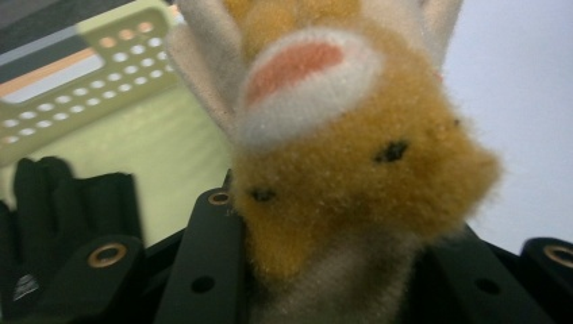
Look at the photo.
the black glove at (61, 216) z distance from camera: 21 cm
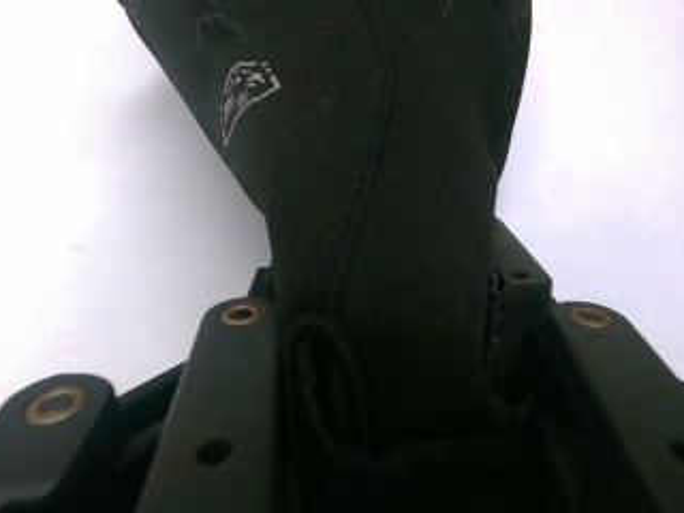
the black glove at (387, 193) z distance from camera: 7 cm
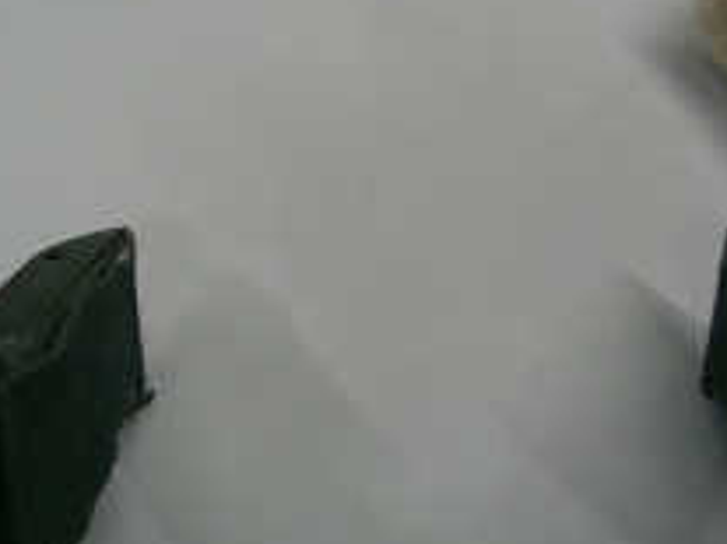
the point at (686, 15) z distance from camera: 14 cm
